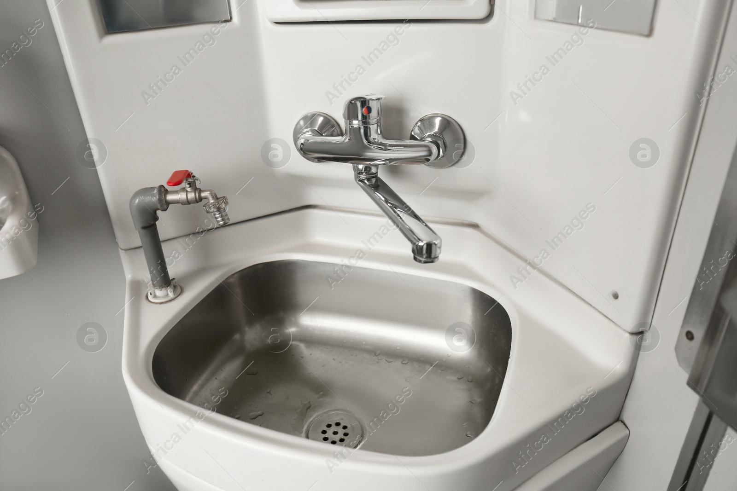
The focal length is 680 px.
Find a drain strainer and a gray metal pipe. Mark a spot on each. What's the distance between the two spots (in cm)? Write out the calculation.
Drain strainer: at (336, 428), depth ≈ 74.2 cm
Gray metal pipe: at (150, 231), depth ≈ 73.0 cm
Gap across the image ≈ 29.5 cm
Depth gap = 74.2 - 73.0 = 1.2 cm
Distance = √(gap across the image² + depth gap²) = √(29.5² + 1.2²) = 29.5 cm
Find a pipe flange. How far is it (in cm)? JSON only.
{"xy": [441, 137], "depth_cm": 73.1}
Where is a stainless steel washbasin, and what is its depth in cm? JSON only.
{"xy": [341, 355], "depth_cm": 82.7}
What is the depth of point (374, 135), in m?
0.701
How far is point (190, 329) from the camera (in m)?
0.756
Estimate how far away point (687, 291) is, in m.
0.549
